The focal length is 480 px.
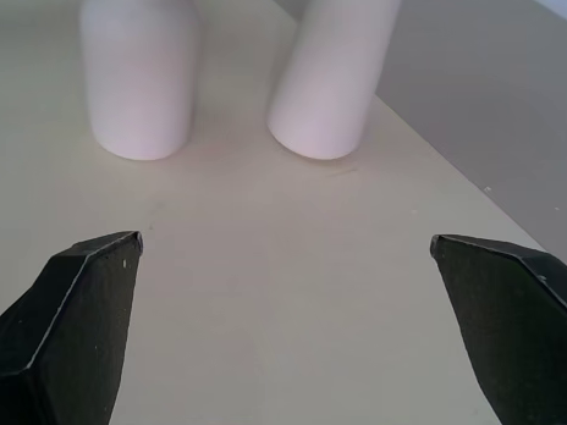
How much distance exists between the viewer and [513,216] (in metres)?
0.426

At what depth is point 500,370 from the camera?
8.4 centimetres

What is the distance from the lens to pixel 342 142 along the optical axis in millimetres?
393

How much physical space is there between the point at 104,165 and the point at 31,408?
1.044 feet

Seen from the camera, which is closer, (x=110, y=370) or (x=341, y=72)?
(x=110, y=370)

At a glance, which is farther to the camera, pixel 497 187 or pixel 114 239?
pixel 497 187

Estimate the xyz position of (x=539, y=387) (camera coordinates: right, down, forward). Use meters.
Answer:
(0.038, 0.026, 0.074)

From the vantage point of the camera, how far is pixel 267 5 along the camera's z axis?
546 millimetres

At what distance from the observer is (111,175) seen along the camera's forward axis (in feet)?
1.142

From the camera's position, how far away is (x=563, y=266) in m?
0.078

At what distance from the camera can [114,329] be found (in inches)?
3.32

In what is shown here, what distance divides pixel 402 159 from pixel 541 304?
377mm

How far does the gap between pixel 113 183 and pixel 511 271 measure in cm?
31.0

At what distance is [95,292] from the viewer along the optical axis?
0.245 feet

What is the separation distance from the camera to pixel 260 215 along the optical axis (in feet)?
1.180

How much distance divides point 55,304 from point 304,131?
1.086ft

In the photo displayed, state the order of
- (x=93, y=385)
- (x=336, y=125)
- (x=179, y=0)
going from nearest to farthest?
(x=93, y=385) < (x=179, y=0) < (x=336, y=125)

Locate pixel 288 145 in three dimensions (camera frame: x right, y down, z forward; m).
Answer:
(0.004, -0.055, 0.398)

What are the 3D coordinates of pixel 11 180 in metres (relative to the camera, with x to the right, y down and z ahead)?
(-0.191, -0.023, 0.324)

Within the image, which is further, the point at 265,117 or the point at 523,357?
the point at 265,117

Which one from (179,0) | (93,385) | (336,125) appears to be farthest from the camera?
(336,125)

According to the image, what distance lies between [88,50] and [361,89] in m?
0.192
